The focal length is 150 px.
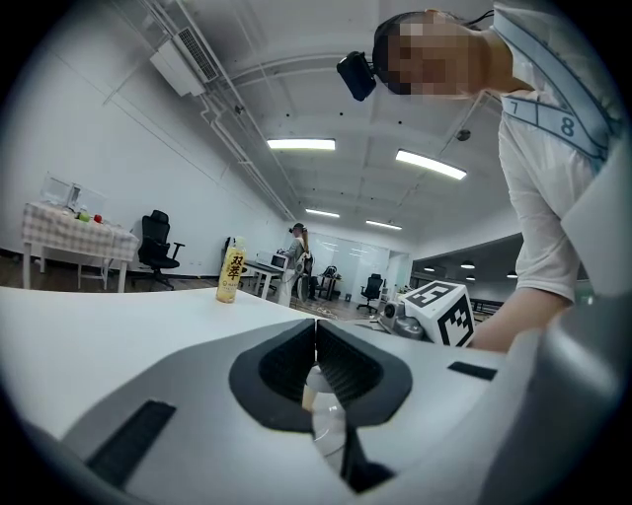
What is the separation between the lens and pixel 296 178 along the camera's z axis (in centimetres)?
465.9

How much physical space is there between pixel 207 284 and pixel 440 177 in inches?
229.03

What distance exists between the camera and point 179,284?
6.883 ft

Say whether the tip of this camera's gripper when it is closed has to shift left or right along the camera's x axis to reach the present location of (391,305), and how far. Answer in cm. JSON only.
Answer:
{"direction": "right", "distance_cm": 8.7}

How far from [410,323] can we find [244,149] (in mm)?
4063

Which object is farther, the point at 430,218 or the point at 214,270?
the point at 430,218

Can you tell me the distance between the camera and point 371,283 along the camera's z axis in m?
4.716

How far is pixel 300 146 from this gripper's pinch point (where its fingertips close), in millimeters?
2773

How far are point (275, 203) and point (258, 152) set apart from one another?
183.6 centimetres

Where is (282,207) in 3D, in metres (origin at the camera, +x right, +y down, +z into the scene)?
(-1.145, -1.459, 4.999)

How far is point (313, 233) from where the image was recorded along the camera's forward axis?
5.912 m

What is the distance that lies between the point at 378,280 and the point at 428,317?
16.501 feet

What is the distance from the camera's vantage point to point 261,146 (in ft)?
10.485

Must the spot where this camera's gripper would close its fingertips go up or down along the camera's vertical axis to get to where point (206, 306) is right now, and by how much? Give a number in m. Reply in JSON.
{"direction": "down", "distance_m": 0.098}

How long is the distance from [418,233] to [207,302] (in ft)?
21.209

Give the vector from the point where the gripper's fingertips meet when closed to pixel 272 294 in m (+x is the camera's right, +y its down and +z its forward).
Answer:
(-1.124, 1.092, 3.515)

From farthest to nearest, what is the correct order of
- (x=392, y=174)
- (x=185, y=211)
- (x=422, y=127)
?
(x=392, y=174), (x=185, y=211), (x=422, y=127)

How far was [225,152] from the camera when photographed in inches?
104.29

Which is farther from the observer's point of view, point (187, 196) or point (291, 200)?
point (291, 200)

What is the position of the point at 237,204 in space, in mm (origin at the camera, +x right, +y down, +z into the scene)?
(-2017, -1158, 3497)

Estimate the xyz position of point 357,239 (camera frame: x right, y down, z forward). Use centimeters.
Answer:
(160.2, -39.7, 556.1)

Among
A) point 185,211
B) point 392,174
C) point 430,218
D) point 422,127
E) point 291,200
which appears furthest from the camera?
point 291,200

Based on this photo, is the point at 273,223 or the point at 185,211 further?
the point at 273,223

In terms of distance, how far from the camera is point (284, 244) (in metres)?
6.056

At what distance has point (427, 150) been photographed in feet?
7.319

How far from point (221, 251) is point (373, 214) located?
17.344ft

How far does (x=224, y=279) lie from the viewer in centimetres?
40.9
